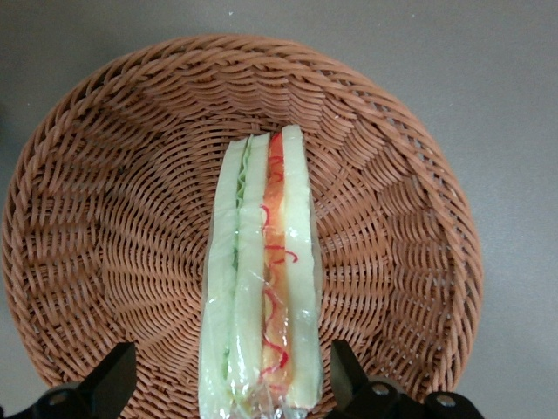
Input: At which pixel can you see the sandwich, and how far away, in metres?
Output: column 260, row 278, 0.142 m
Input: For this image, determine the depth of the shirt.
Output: No shirt in this image.
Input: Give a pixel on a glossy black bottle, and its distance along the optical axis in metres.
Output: No glossy black bottle visible.
Input: Please tell me the depth of the point at column 87, row 310 as seen from the camera.
Output: 0.251 m.
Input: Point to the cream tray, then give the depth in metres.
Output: Not visible.
